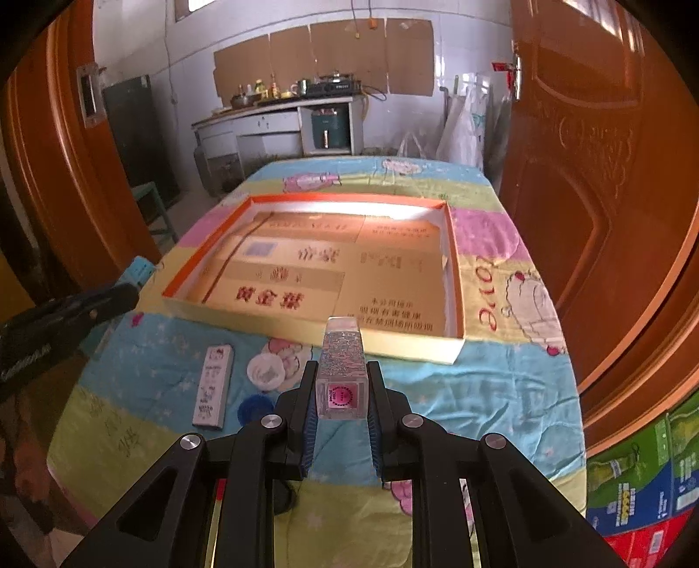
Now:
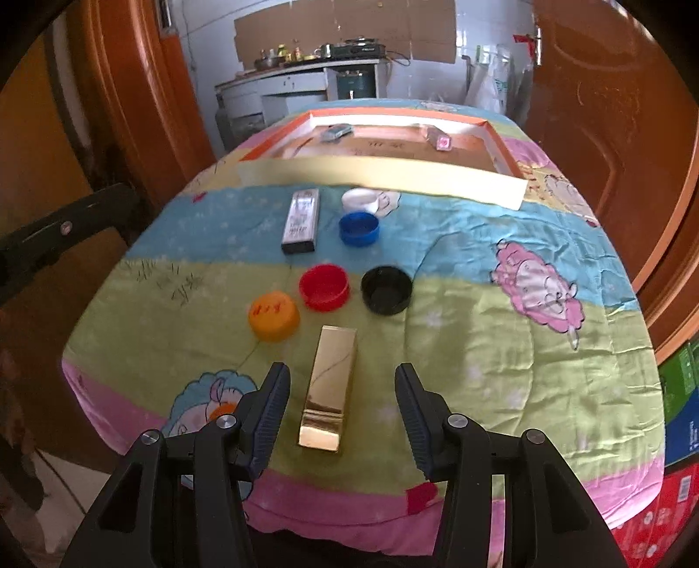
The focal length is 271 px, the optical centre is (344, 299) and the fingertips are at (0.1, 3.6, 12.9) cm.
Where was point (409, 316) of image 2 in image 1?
[292, 517]
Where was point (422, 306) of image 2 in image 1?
[305, 510]
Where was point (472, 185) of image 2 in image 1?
[392, 347]
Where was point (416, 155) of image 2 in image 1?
[346, 277]
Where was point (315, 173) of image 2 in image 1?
[229, 322]
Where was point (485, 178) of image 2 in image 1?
[407, 342]
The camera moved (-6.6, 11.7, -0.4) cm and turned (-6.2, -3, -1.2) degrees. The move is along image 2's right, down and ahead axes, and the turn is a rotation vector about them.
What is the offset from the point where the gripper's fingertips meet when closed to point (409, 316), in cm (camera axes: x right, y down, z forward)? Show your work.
Match in image 1: (292, 517)
Lens distortion: too large to triangulate
Depth by eye ~ 15.3 cm
Right of the camera = (x - centre x) * depth / focal length = (409 - 344) * 15.3 / 271 = 3.7 cm
Down from the camera = (y - centre y) * depth / focal length = (316 - 299) * 15.3 / 271 = 1.0 cm
Offset = (right, down, depth) - fingertips = (3.7, 1.0, 15.3) - (0.1, 3.6, 12.9) = (3.6, -2.6, 2.4) cm
Would closing now pinch that exact spot? no
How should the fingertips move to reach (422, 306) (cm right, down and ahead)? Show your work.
Match in image 1: (305, 510)
Lens distortion: too large to triangulate
Depth by eye ~ 15.6 cm
Right of the camera = (x - centre x) * depth / focal length = (422 - 344) * 15.6 / 271 = 4.5 cm
Down from the camera = (y - centre y) * depth / focal length = (306 - 299) * 15.6 / 271 = 0.4 cm
Offset = (right, down, depth) - fingertips = (4.5, 0.4, 15.6) - (0.1, 3.6, 12.9) = (4.4, -3.2, 2.7) cm
Would closing now pinch that exact spot? no
